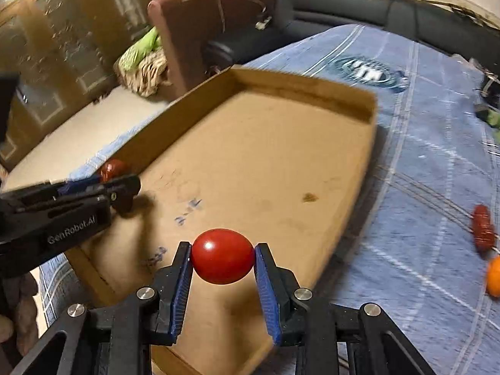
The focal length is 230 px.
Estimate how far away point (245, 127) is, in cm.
25.7
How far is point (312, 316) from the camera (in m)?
0.063
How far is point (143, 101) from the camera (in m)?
2.194
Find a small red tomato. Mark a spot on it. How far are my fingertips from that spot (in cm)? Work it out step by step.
Where the fingertips would meet: pixel (222, 252), depth ≈ 12.9 cm
Small red tomato: pixel (222, 255), depth ≈ 10.5 cm
Ahead = object depth - fingertip depth = 10.5 - 12.9 = -2.4 cm
Right of the fingertips ≈ 0.0 cm
Down from the fingertips ≈ -0.5 cm
Total distance = √(ahead² + right² + down²) = √((-2.4)² + 0.0² + (-0.5)²) = 2.5 cm
